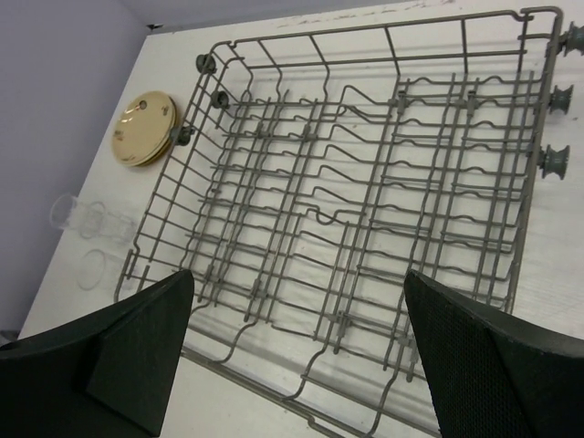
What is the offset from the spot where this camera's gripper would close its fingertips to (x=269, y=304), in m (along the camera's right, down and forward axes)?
(-0.037, 0.086, 0.320)

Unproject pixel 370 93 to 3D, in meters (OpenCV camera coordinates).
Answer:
(0.099, -0.182, 0.497)

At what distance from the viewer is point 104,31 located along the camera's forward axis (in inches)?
30.20

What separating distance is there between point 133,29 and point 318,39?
0.506 meters

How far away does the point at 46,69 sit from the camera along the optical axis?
688mm

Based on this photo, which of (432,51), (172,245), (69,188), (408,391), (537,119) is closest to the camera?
(537,119)

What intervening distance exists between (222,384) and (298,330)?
0.129 m

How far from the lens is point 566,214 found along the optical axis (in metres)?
0.355

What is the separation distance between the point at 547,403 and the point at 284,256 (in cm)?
42.5

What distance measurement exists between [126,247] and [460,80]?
58.0 centimetres

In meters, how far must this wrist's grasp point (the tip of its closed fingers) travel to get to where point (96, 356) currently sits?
0.083

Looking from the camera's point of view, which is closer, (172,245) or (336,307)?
(336,307)

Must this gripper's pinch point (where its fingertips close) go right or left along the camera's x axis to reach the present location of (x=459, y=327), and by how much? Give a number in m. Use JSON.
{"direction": "right", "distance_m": 0.044}

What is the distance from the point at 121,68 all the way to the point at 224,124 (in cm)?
39.5

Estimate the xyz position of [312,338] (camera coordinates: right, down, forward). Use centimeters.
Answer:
(1.6, 13.5, 42.6)

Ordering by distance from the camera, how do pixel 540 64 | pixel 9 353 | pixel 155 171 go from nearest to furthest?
pixel 9 353
pixel 540 64
pixel 155 171

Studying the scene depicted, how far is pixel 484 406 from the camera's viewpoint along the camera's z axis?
82mm

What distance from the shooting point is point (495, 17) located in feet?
1.466

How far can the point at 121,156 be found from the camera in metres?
0.676

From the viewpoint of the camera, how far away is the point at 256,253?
19.55 inches

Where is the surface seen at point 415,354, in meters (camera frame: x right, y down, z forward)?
(0.121, 0.135, 0.371)

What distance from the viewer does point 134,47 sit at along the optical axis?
2.719 ft

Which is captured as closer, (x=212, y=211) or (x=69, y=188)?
(x=212, y=211)

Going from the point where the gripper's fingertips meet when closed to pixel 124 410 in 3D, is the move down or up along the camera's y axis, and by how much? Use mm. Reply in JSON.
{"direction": "down", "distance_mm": 30}

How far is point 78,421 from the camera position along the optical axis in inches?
2.91

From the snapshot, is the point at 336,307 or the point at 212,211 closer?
the point at 336,307

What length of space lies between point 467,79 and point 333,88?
182 millimetres
